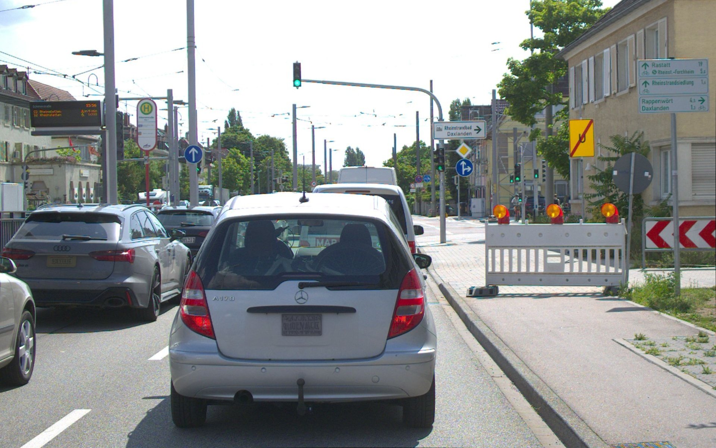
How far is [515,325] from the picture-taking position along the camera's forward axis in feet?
47.8

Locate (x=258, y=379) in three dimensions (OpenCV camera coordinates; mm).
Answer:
(-589, 968, 7797)

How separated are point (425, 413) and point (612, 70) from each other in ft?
101

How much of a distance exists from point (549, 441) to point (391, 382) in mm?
1224

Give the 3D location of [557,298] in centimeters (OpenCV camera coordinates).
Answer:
(292, 113, 1851)

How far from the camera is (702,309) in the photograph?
52.2ft

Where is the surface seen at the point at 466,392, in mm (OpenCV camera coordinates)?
(903, 1399, 10435)

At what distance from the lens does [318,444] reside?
26.4 feet

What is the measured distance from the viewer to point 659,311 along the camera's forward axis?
15.8m

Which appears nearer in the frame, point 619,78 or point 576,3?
point 619,78

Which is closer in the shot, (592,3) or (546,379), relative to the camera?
(546,379)

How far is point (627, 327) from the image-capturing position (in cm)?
1390

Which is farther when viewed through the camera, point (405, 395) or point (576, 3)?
point (576, 3)

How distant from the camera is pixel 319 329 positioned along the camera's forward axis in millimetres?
7865

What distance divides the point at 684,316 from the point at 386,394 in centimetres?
814

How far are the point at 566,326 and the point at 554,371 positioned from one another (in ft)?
12.0

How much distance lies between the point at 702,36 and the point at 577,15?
1548 cm

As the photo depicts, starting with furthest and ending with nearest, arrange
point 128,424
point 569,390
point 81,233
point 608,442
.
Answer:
point 81,233 > point 569,390 > point 128,424 > point 608,442

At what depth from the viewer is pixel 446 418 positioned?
9093 mm

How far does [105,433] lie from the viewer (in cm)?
844

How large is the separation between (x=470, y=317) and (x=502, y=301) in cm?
120

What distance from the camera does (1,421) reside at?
8802 mm

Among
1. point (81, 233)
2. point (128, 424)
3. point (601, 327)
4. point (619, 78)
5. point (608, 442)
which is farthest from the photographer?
point (619, 78)
